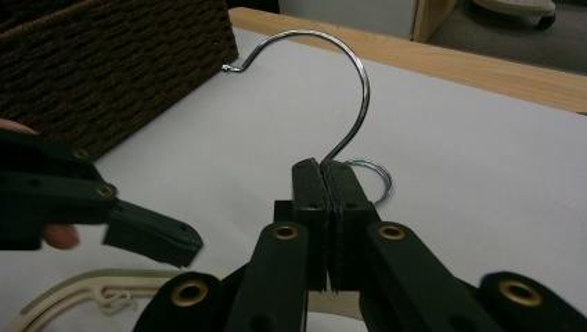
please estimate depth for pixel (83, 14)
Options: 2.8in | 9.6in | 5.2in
9.6in
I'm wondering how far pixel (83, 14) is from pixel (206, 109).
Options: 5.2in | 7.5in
5.2in
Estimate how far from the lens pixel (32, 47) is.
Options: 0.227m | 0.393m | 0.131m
0.227m
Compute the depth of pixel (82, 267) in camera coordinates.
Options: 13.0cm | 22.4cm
22.4cm
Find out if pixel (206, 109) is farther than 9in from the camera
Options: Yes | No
Yes
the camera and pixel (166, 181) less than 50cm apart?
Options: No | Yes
Yes
